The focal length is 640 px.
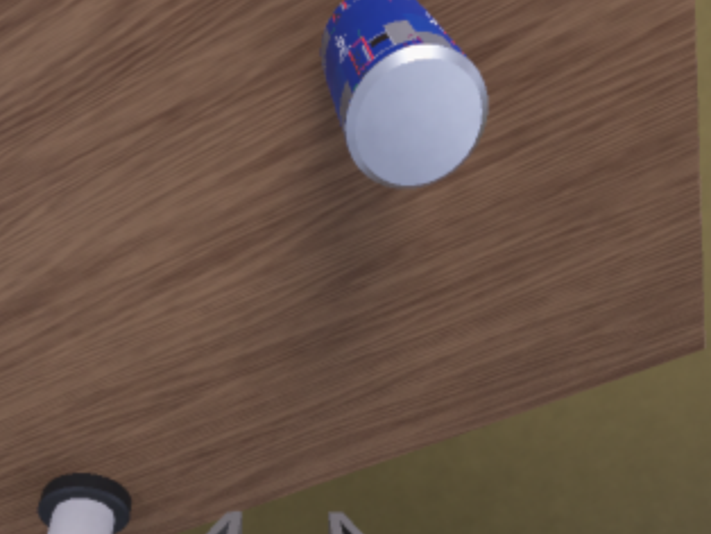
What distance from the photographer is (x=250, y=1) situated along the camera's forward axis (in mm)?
387

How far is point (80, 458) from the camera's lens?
56.3 cm

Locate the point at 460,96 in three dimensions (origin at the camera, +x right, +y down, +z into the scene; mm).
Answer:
(45, -73, 306)

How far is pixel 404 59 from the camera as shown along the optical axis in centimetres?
29.5

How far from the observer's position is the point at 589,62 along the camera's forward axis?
439mm

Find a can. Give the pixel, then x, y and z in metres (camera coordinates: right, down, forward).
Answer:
(401,89), at (0.018, -0.075, 0.300)

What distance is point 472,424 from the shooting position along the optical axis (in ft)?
2.010

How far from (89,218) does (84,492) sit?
0.940 ft

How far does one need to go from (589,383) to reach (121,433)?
0.438m

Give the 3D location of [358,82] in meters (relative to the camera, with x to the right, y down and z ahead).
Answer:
(0.000, -0.079, 0.301)

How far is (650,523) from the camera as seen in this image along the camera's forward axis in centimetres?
224.6

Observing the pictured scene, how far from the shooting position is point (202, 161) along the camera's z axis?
1.413 feet

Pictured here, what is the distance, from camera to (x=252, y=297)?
49.4 centimetres
